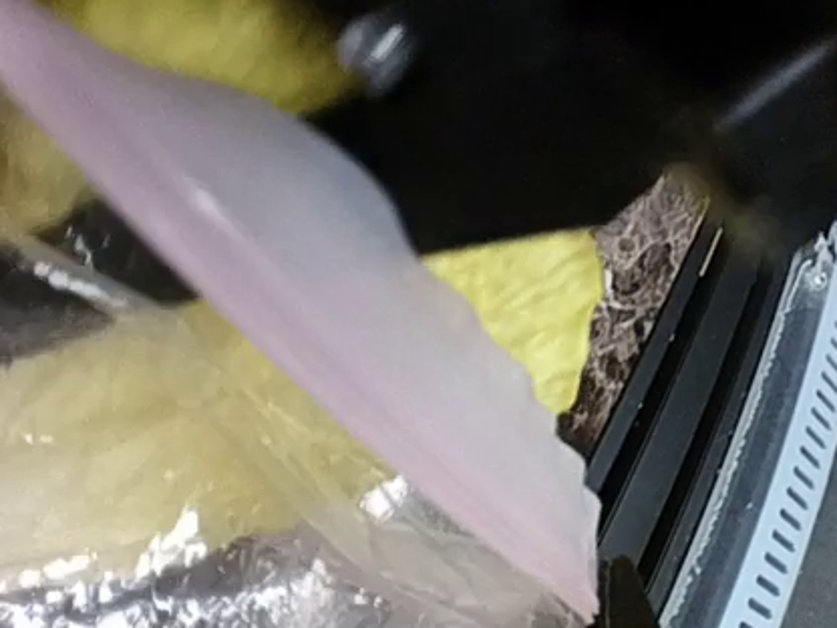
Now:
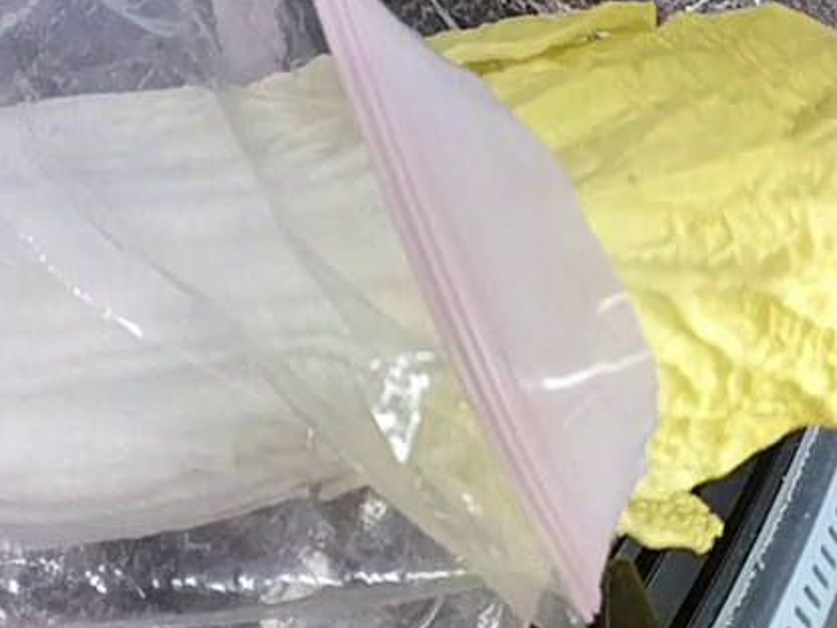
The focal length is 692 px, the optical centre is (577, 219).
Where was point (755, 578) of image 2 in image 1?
[693, 580]
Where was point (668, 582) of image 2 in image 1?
hidden
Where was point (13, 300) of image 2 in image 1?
out of view
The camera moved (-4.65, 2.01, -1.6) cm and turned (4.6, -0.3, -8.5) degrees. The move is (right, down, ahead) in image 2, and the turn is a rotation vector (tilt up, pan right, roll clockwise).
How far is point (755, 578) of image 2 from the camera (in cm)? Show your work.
Match in image 1: (693, 580)
Lens distortion: too large to triangulate
Depth by eye ~ 23.9 cm
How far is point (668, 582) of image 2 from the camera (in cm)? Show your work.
Match in image 1: hidden, so can't triangulate
Depth by eye ~ 21.3 cm
